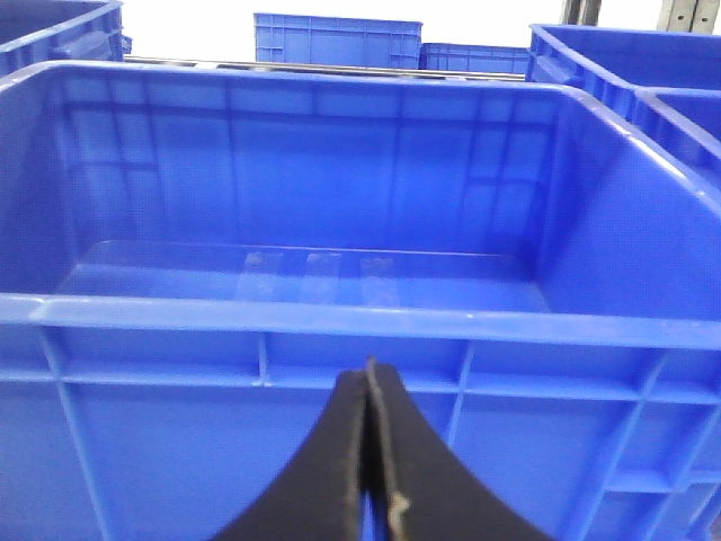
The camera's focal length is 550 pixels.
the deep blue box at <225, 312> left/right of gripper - Left
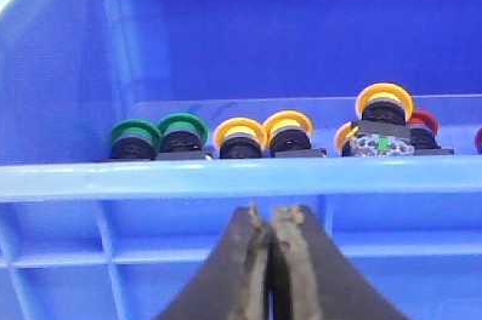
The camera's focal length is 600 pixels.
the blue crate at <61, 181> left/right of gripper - Left
